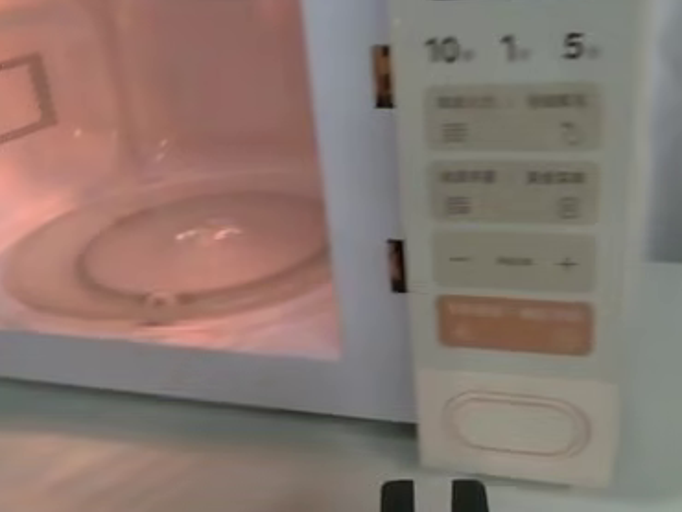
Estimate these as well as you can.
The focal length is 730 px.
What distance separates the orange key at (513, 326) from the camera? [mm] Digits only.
268
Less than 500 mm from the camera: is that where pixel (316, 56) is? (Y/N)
Y.
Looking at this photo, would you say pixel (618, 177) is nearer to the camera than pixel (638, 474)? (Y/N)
Y.
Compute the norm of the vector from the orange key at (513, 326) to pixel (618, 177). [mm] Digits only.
68
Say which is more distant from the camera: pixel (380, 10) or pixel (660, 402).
pixel (660, 402)
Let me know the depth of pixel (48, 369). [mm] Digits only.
403
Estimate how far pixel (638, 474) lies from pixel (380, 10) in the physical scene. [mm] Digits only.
226
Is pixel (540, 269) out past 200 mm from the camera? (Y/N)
Y.
